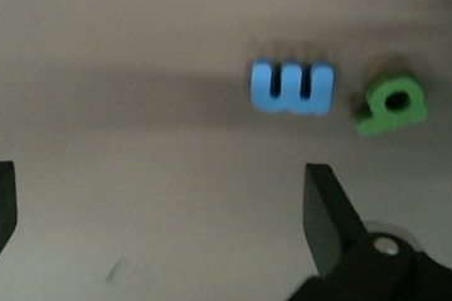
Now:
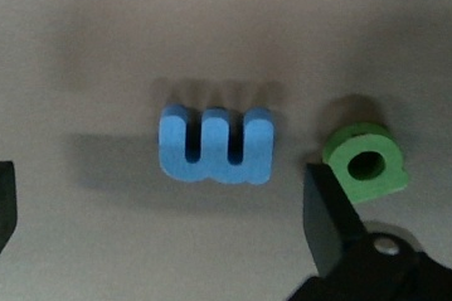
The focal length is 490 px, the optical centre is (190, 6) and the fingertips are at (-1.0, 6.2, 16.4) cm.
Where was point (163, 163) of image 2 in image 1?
[253, 98]
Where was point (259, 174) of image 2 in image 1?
[322, 107]
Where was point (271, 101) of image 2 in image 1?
[330, 55]
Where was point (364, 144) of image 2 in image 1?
[396, 85]
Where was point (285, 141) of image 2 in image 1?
[340, 84]
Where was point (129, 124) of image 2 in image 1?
[229, 70]
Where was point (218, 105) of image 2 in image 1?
[293, 58]
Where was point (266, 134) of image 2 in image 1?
[327, 78]
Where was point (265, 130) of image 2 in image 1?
[326, 76]
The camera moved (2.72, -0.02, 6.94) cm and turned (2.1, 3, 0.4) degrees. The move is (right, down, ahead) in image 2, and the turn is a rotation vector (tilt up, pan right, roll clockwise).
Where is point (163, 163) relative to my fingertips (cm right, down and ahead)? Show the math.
In image 1: (253, 98)
Lens distortion: small
Without the rotation = (253, 98) rotated by (-2.1, -3, -0.4) degrees = (228, 116)
Disparity in x = 228 - 163 = 65 px
Pixels from centre = 228 - 190 = 38 px
Depth = (focal length · move right - pixels from centre · move ahead) / disparity = (490 · 2.72 - 38 · 6.94) / 65 = (1332.8 - 263.72) / 65 = 1069.08 / 65 = 16.4 cm
Right of the camera = (x - centre x) · depth / focal length = (163 - 190) · 16.4 / 490 = -0.9 cm
Down from the camera = (y - centre y) · depth / focal length = (163 - 6) · 16.4 / 490 = 5.3 cm
From the fingertips = (right, down, depth) - fingertips = (-0.9, 5.3, 16.4) - (-1.0, 6.2, 16.4) = (0.1, -0.9, 0.0) cm
Between the fingers? yes
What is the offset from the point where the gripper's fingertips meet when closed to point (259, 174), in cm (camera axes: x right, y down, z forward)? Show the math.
In image 1: (322, 107)
Lens distortion: small
Without the rotation = (322, 107) rotated by (-2.1, -3, -0.4) degrees = (297, 124)
Disparity in y = 124 - 174 = -50 px
Pixels from centre = 124 - 6 = 118 px
Depth = (focal length · move down - pixels from centre · move ahead) / disparity = (490 · (-0.02) - 118 · 6.94) / (-50) = (-9.8 - 818.92) / (-50) = -828.72 / (-50) = 16.6 cm
Right of the camera = (x - centre x) · depth / focal length = (259 - 190) · 16.6 / 490 = 2.3 cm
Down from the camera = (y - centre y) · depth / focal length = (174 - 6) · 16.6 / 490 = 5.7 cm
From the fingertips = (right, down, depth) - fingertips = (2.3, 5.7, 16.6) - (-1.0, 6.2, 16.4) = (3.3, -0.5, 0.2) cm
Between the fingers? maybe
